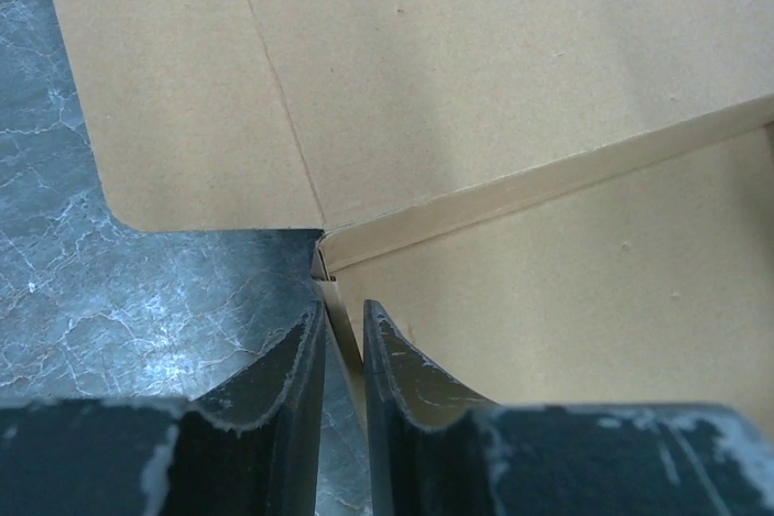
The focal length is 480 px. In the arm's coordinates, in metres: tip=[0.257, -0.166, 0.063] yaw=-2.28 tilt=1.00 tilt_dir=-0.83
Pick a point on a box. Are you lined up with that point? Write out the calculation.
Box: pixel (427, 120)
Going straight down, the gripper lands at: (321, 310)
Offset right in the image ≈ 0.043 m
Offset up in the image ≈ 0.080 m
Image right, in the arm's axes = (cos(yaw), sin(yaw)) = (cos(-2.28), sin(-2.28)) = (-0.651, -0.759)
Image up, in the arm's axes = (-sin(yaw), cos(yaw)) = (0.759, -0.651)
Move = offset right × image right + offset up × image up = 0.043 × (-0.651, -0.759) + 0.080 × (0.759, -0.651) = (0.033, -0.085) m
Target = tip + move = (0.257, -0.166) + (0.033, -0.085) = (0.290, -0.251) m
Length of the move = √(0.033² + (-0.085)²) = 0.091 m
Lined up (within 0.02 m)? 0.091 ≥ 0.02, so no
